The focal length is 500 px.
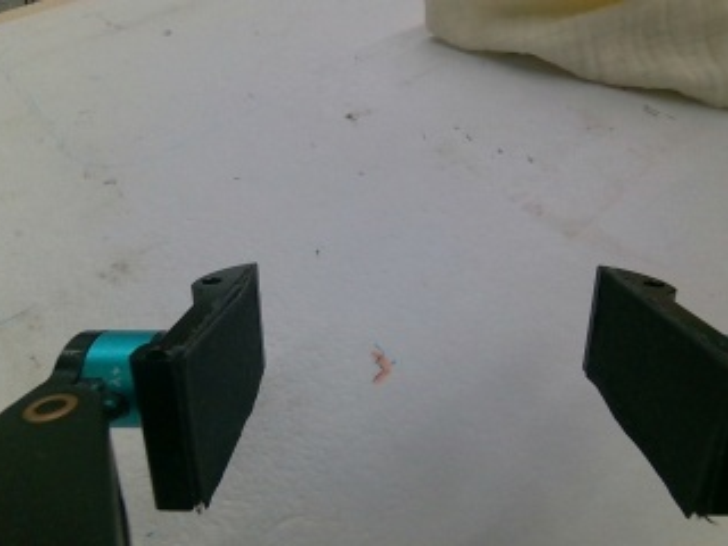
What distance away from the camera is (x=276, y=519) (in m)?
0.131

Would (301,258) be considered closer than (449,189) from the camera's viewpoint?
Yes

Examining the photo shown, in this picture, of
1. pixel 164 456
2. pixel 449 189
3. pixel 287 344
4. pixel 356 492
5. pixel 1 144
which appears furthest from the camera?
pixel 1 144

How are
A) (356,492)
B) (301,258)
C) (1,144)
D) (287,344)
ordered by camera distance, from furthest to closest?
(1,144), (301,258), (287,344), (356,492)

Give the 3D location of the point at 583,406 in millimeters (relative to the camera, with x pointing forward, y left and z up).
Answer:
(146, -66, -40)

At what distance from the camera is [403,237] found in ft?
0.633

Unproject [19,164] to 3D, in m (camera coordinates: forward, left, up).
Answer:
(0.235, 0.162, 0.051)

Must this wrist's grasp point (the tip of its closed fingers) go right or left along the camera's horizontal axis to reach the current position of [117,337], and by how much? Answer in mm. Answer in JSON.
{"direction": "left", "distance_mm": 53}

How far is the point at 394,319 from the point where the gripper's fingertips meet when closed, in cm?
5.7

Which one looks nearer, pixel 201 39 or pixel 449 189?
pixel 449 189

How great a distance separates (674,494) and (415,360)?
0.295ft

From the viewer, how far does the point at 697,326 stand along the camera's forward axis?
7.6 centimetres

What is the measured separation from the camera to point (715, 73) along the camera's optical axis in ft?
0.770

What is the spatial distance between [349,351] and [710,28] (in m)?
0.234

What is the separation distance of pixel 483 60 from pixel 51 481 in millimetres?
283

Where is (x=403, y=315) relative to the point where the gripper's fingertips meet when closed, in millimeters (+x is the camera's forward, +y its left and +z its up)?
(57, -1, -7)

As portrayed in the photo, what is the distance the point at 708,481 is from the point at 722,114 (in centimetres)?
23.4

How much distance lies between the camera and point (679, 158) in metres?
0.215

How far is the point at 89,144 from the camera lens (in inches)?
9.53

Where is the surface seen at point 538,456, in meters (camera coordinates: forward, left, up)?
(0.138, -0.049, -0.052)

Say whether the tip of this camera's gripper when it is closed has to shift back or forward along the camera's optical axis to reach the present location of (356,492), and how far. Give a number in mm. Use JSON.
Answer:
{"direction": "forward", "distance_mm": 21}

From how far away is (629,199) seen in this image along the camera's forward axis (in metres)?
0.201

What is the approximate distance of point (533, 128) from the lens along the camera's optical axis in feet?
0.765

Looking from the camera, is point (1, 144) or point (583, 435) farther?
point (1, 144)

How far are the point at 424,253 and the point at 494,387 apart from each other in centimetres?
5.9

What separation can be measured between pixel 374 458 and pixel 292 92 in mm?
197

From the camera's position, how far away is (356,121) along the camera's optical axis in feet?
0.799
